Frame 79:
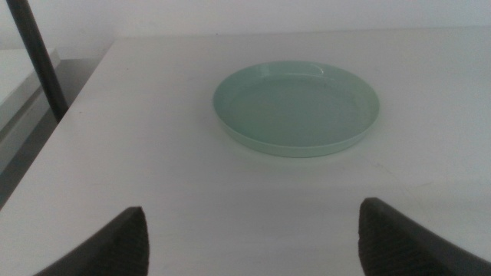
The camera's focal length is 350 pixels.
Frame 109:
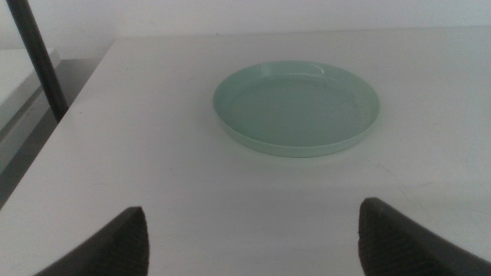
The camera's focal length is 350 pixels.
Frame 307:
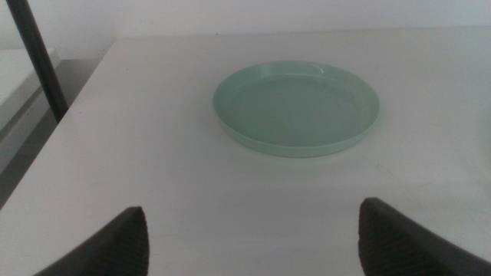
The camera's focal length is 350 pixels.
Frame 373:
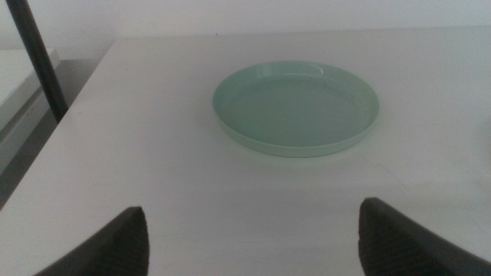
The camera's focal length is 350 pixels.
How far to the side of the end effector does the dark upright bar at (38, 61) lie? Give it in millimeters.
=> Left 230 mm
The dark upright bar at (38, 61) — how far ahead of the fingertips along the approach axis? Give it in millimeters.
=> 286 mm
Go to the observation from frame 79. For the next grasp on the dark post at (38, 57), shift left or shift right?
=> Left
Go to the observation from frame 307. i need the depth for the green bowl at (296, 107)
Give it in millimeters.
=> 414 mm
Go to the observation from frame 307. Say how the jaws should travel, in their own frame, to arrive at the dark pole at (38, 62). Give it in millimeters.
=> Left 230 mm / up 13 mm / forward 286 mm
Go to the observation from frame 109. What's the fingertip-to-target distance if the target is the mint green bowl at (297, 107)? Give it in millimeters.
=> 307 mm
